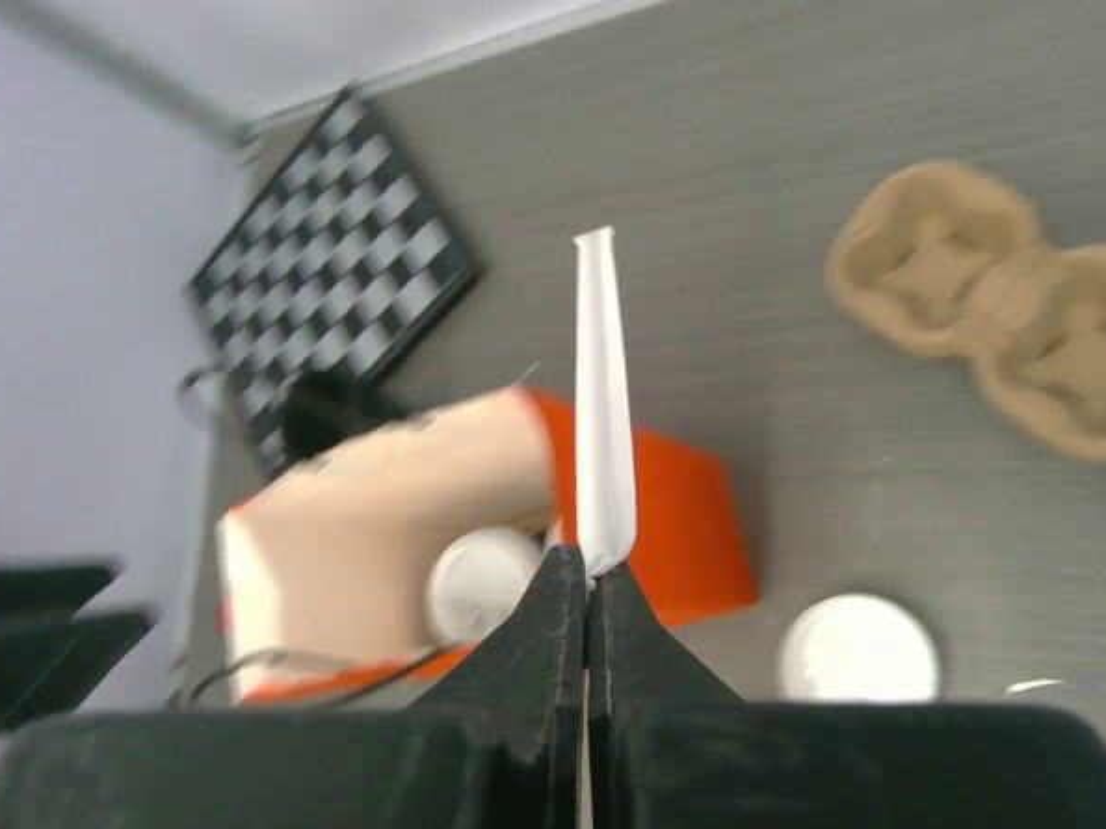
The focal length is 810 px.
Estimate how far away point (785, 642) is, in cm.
52.5
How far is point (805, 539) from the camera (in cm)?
56.8
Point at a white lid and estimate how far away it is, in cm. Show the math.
Pixel: (859, 655)
Edge pixels: (781, 647), (934, 647)
Apparent span = 934 - 781 = 153 px
Real span ≈ 9.3 cm
Distance from the camera = focal length × real span / apparent span = 810 × 9.3 / 153 = 49.2 cm
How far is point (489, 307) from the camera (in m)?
0.74
